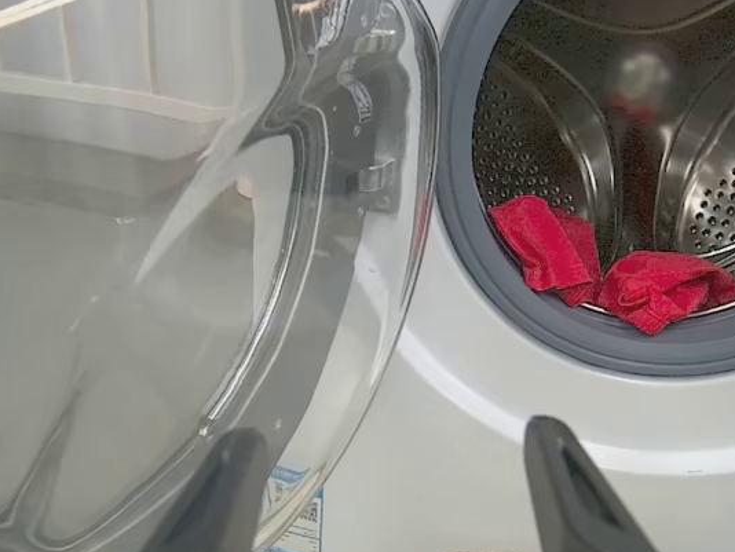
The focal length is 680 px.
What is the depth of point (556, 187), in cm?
71.9
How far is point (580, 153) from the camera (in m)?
0.71
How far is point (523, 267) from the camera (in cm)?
51.6
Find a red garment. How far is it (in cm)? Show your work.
Pixel: (662, 284)
Edges: (605, 308), (712, 264)
Apparent size = sqrt((712 - 605)^2 + (308 - 264)^2) = 116 px
Actual size: about 8.7 cm
Distance from the camera = focal length * actual size / apparent size = 680 * 8.7 / 116 = 51.0 cm
